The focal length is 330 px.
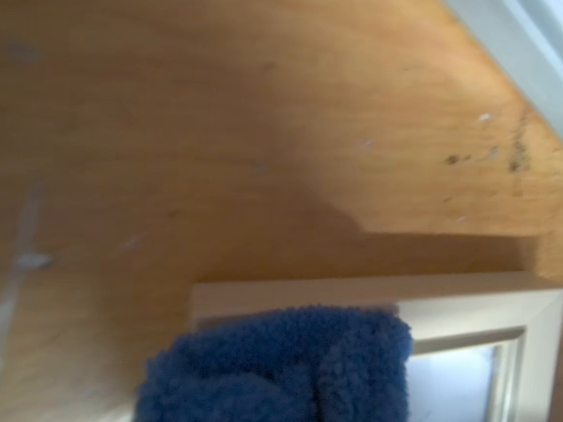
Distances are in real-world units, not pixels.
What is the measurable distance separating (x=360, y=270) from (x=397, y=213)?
0.93 inches

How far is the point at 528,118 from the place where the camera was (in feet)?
0.407

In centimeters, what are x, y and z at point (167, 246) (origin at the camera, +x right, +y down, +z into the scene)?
(-3.0, 0.9, 9.9)

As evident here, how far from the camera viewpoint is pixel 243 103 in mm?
98

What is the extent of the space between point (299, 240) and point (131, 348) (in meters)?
0.055

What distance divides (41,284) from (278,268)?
6.0 centimetres

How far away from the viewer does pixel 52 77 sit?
0.289ft

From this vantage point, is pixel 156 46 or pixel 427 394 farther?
pixel 427 394

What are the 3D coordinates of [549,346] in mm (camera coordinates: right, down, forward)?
(109, 52, 116)

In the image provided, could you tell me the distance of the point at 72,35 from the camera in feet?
0.287

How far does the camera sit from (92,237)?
95 mm

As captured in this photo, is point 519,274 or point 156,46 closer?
point 156,46

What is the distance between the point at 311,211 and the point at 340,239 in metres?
0.014

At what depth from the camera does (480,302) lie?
103mm

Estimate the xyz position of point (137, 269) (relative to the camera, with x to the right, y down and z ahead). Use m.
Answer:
(-0.038, 0.015, 0.098)

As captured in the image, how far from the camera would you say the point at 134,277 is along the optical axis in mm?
99

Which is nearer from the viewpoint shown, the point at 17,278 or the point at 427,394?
the point at 17,278

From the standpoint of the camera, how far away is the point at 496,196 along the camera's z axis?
12.5 cm

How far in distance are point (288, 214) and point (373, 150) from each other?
3.6 cm

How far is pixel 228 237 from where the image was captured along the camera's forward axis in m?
0.103

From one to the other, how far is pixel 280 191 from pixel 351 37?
5.2 cm
